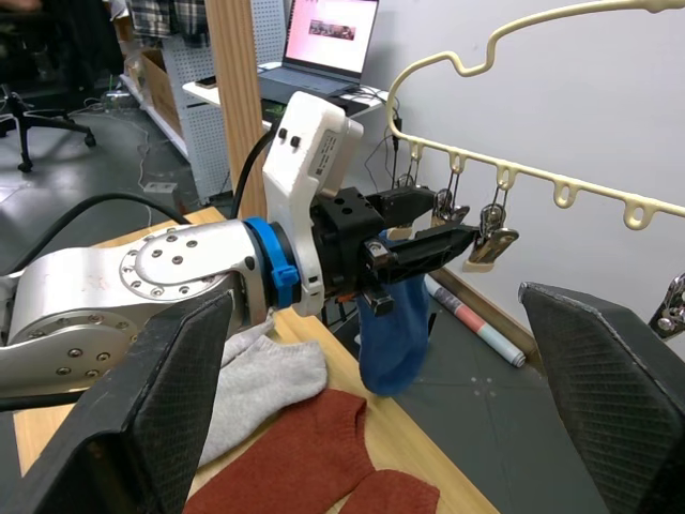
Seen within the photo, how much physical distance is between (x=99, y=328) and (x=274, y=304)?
8.8 centimetres

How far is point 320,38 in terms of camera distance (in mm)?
1317

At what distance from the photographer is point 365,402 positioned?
15.82 inches

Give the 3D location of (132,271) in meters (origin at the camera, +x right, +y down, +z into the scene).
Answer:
(-0.101, 0.009, 0.197)

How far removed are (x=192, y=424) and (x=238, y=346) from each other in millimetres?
376

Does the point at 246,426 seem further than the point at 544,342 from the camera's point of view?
Yes

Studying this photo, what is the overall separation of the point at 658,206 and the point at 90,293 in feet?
0.866

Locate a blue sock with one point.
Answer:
(390, 321)

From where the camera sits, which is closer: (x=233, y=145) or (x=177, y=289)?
(x=177, y=289)

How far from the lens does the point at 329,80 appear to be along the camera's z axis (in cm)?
129.2

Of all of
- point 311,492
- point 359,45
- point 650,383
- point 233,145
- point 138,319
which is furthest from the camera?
point 359,45

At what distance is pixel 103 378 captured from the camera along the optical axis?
6.6 centimetres

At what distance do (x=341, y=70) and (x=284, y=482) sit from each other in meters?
1.212

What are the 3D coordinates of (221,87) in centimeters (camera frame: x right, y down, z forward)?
(-14.5, -19.6, 49.0)

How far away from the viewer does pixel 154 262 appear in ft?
0.663

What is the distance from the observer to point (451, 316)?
4.671ft

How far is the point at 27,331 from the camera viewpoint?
17.0cm

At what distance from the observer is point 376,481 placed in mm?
348
